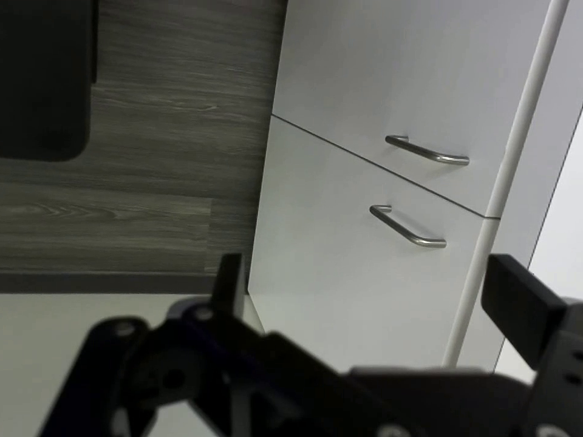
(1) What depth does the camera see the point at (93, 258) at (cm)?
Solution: 122.4 centimeters
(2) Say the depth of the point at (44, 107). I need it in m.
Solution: 0.322 meters
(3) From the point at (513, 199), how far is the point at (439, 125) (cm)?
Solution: 12.3 centimeters
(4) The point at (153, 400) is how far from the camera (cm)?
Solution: 11.2 centimeters
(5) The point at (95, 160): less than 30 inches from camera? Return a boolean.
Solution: false
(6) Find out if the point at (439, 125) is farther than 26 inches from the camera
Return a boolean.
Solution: false
